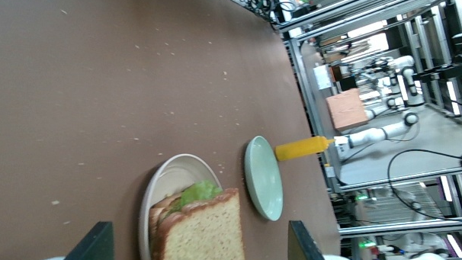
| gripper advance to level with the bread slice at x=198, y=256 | 15.3cm. |
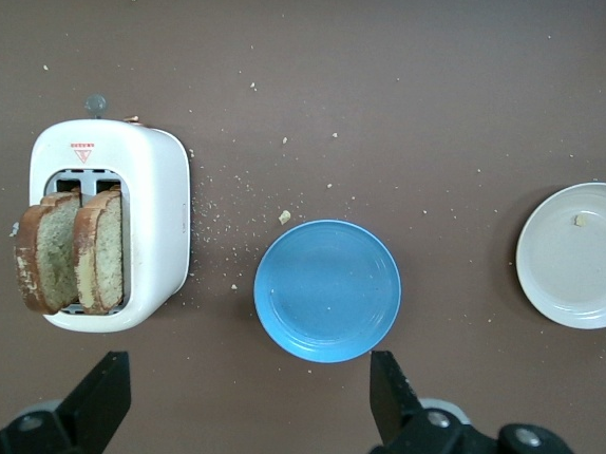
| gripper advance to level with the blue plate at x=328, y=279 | 39.7cm. |
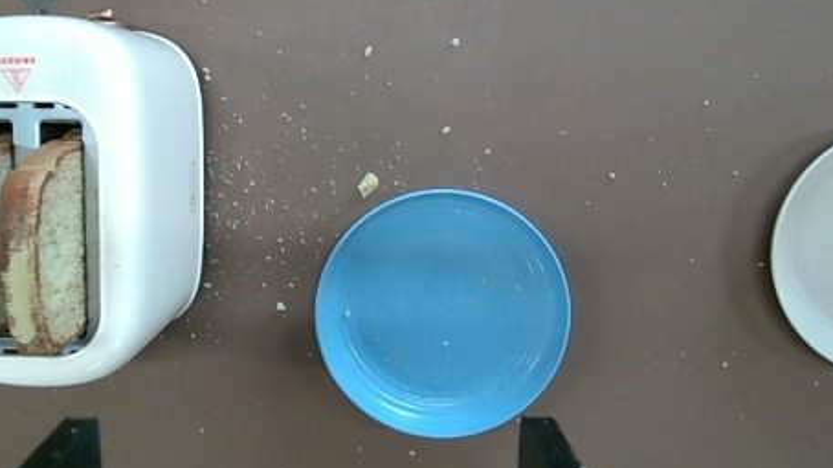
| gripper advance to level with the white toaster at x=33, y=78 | 24.8cm. |
